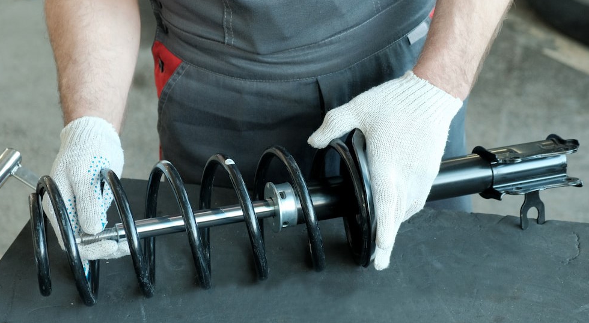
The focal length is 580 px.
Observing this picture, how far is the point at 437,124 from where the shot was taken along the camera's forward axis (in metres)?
0.83

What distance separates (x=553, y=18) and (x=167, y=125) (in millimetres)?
3117

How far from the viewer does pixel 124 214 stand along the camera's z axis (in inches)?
27.1

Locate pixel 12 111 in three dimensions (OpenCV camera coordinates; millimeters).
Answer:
(-1521, -267, 3102)

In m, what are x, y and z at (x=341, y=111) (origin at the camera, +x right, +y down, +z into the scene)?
(0.07, -0.07, 0.84)

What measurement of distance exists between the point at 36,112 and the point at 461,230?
9.19ft

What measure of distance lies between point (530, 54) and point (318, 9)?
284 centimetres

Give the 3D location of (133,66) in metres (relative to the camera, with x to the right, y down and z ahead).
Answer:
(-0.31, -0.19, 1.12)

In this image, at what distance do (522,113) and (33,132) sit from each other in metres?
2.53

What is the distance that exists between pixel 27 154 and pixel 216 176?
2.01 metres

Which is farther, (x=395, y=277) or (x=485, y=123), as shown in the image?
(x=485, y=123)

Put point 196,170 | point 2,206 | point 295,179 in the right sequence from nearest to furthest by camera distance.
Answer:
point 295,179 → point 196,170 → point 2,206

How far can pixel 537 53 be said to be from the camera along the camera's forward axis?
344 cm

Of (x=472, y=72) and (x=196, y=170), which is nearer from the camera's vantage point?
(x=472, y=72)

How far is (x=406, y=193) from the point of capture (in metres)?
0.78

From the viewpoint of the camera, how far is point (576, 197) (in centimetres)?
250

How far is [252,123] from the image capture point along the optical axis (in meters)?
1.12

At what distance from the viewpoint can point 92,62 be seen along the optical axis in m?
1.03

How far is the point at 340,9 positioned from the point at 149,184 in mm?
460

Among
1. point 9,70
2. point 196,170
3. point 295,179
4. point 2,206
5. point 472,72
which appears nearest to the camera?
point 295,179

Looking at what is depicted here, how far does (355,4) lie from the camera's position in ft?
3.35

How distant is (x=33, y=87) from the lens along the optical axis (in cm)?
329

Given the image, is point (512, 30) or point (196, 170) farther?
point (512, 30)
